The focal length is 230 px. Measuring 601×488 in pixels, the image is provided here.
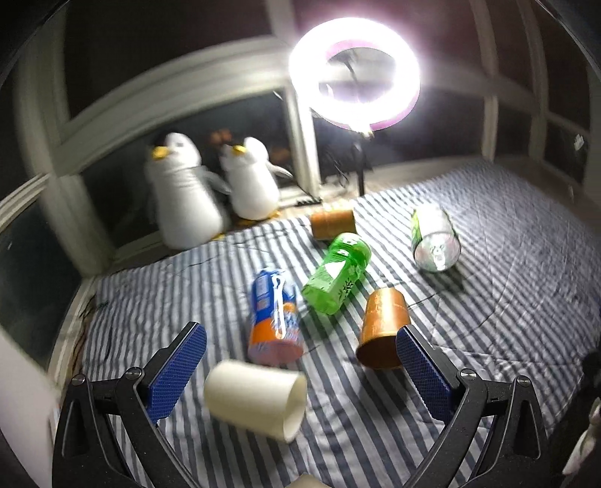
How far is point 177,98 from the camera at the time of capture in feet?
1.224

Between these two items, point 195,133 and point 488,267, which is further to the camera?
point 195,133

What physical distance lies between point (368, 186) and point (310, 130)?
0.228 meters

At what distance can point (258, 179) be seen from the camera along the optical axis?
1.663 feet

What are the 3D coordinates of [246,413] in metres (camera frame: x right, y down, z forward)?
(-0.056, 0.157, 0.187)

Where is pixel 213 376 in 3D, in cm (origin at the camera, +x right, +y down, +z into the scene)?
(-9.7, 13.3, 21.6)

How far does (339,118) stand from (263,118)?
196 millimetres

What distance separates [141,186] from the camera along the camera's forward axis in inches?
20.28

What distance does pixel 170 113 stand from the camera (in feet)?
1.298

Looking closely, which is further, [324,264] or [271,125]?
[271,125]

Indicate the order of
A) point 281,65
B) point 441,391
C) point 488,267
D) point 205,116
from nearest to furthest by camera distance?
1. point 441,391
2. point 488,267
3. point 281,65
4. point 205,116

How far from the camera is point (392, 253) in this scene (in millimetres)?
408

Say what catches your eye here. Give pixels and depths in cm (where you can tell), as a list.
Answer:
- brown cup (382, 331): 22.9 cm
- white cup (255, 399): 19.0 cm
- striped bed (506, 300)

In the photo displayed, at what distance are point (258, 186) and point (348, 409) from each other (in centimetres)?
47.3

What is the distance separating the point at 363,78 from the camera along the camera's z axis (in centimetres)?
44.4

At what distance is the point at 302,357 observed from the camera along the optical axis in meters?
0.289

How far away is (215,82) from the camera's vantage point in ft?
1.246

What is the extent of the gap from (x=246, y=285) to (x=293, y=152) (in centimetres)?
39.1
